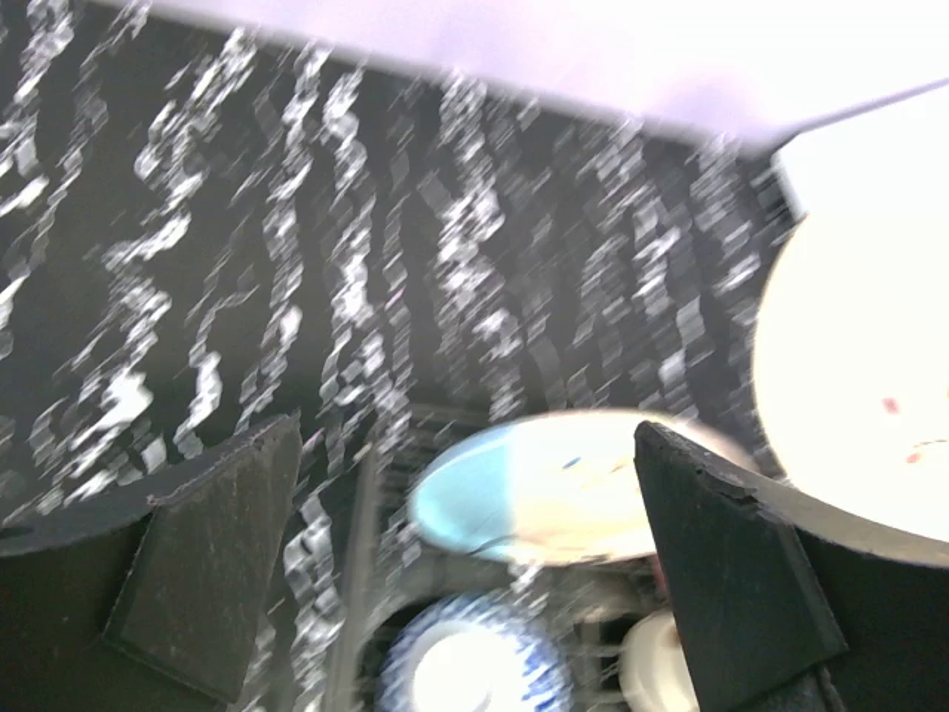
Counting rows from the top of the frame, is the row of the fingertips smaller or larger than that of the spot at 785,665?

Smaller

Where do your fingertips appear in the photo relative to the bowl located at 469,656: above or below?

Above

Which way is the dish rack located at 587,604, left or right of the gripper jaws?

Right

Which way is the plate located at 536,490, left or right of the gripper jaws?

Right

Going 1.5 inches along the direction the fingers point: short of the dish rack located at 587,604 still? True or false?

True

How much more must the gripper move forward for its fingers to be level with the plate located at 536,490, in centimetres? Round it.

9 centimetres

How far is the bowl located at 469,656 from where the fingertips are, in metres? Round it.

0.22 metres

